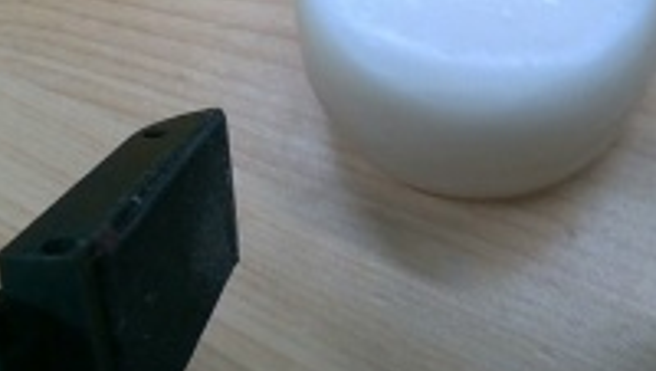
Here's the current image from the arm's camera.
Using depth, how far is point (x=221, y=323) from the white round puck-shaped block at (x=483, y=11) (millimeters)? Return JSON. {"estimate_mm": 71}
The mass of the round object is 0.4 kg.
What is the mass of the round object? 0.4 kg
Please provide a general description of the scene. A smooth, white, round object with a rounded lower edge rests on a light surface with a wood grain, casting a soft shadow. A black, angular part, apparently a gripper finger, extends into view from the lower left.
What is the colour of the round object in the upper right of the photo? The round object is white.
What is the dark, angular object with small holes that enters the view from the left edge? It appears to be a finger or jaw of the gripper.
